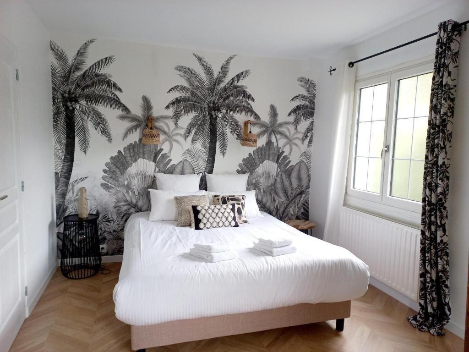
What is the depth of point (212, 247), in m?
2.473
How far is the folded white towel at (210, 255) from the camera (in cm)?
242.8
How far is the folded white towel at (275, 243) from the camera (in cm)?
259.8
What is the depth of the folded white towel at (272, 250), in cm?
257.6
